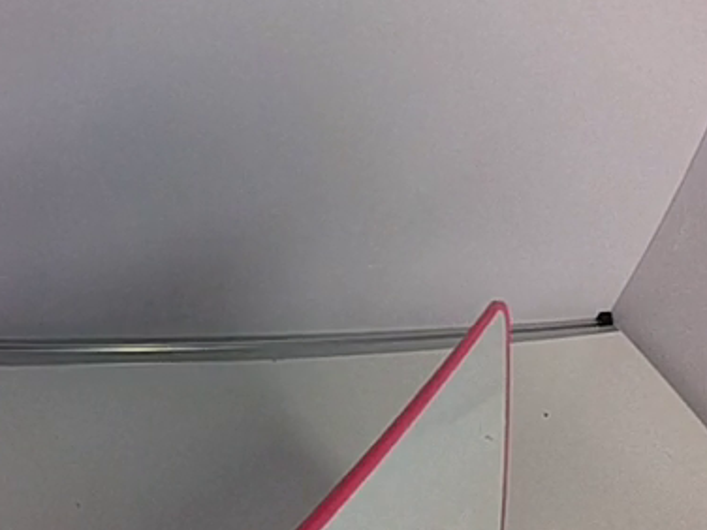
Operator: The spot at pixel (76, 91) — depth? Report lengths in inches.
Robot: Looks like 19.9 in.
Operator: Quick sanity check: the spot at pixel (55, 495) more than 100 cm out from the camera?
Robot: Nope
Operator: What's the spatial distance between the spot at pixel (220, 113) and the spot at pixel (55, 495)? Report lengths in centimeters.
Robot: The distance is about 37.8 cm.
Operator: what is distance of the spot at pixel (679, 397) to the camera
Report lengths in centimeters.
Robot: Depth: 91.5 cm.
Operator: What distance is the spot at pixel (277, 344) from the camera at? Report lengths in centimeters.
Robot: 75.3 cm or so.
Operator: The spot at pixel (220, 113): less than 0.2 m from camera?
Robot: Nope
